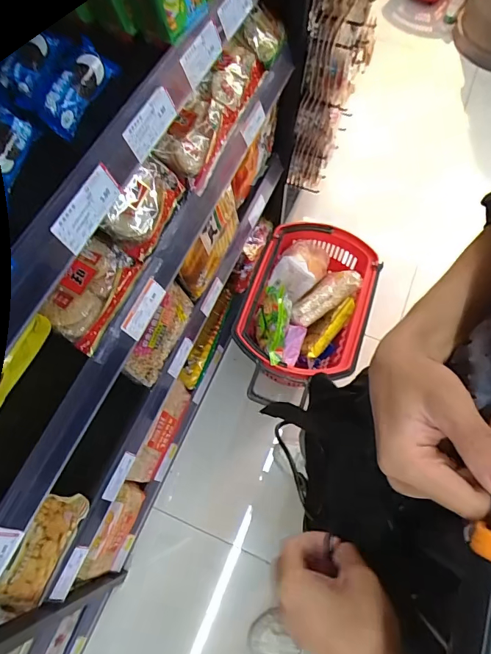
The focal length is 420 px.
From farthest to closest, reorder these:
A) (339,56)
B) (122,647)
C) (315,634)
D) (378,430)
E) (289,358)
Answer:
(122,647), (289,358), (339,56), (315,634), (378,430)

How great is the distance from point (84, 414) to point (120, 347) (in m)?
0.108

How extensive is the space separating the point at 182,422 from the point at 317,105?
0.937 metres

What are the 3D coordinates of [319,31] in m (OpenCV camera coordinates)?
(0.170, -0.679, 0.961)

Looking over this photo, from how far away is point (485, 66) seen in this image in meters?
1.954

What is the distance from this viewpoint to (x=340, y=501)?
383 mm

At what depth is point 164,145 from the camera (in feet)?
2.279

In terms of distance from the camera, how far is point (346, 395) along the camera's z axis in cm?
44.8

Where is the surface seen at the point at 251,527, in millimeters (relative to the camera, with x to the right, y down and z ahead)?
(17, 605, 1258)

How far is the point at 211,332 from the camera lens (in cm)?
127.1

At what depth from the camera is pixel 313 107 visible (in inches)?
43.51

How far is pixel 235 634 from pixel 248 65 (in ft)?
4.550

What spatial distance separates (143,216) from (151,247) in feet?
0.159

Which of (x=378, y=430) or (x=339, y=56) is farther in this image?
(x=339, y=56)

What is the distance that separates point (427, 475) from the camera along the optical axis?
22.7 centimetres

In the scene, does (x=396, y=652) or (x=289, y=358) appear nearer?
(x=396, y=652)

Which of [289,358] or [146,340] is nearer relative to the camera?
[146,340]

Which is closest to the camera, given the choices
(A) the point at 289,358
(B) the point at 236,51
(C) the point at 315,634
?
(C) the point at 315,634

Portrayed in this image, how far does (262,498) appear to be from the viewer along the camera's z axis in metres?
1.335

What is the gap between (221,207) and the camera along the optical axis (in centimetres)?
90.9

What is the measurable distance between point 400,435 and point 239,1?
608 mm

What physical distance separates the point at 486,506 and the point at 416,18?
2.694 metres

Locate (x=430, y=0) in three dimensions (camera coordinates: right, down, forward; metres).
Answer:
(0.947, -1.674, 2.140)
